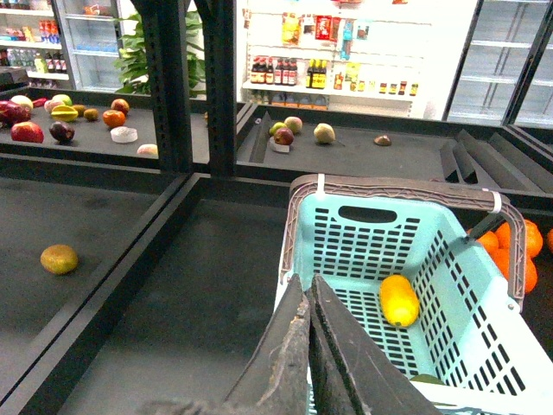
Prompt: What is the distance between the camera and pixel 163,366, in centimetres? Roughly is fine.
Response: ~53 cm

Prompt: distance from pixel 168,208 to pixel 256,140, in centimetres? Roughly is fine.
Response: ~65 cm

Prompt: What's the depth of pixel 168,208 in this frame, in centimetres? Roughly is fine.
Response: ~82 cm

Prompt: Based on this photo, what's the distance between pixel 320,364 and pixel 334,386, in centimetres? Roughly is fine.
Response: ~1 cm

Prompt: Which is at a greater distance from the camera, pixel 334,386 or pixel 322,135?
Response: pixel 322,135

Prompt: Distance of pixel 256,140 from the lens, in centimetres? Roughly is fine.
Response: ~139 cm

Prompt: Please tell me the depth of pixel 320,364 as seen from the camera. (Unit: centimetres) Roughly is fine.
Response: ~8 cm

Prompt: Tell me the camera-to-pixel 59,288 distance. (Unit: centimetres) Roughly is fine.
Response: ~66 cm

